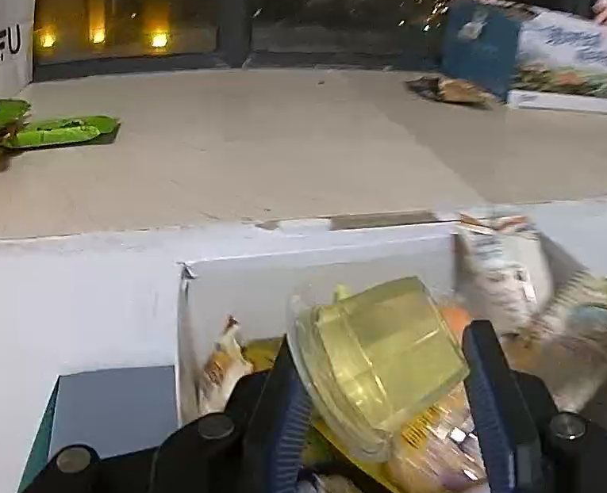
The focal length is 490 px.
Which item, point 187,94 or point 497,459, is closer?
point 497,459

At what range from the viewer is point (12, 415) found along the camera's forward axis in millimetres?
393

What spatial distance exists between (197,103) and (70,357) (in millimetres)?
369

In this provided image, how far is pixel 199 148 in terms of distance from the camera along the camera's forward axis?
471 mm

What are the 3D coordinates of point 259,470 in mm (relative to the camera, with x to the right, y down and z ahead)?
(-9, 39, 79)

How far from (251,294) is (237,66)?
1.889ft

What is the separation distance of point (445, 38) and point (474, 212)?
0.584m

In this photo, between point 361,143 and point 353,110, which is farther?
point 353,110

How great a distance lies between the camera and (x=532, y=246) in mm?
339

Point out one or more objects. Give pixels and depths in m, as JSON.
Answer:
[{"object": "yellow jelly cup", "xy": [382, 357], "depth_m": 0.103}, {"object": "open white snack box", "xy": [195, 293], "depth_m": 0.332}]

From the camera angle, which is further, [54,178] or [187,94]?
[187,94]

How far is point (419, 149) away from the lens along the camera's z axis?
49.5 centimetres

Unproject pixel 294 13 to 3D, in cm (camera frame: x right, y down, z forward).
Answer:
(-2.7, -40.7, 79.0)

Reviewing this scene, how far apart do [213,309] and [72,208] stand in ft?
0.461

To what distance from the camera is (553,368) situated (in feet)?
0.901

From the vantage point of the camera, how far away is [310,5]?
786mm

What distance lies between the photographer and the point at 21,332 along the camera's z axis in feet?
1.146

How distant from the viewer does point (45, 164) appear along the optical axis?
42.6 centimetres
